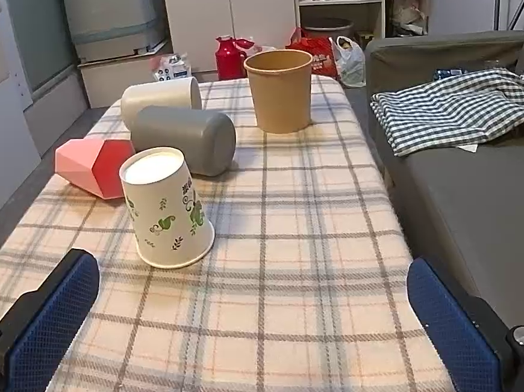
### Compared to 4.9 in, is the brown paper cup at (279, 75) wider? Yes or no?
no

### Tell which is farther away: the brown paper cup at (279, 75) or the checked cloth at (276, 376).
the brown paper cup

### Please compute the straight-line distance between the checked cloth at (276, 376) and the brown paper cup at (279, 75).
32.4 cm

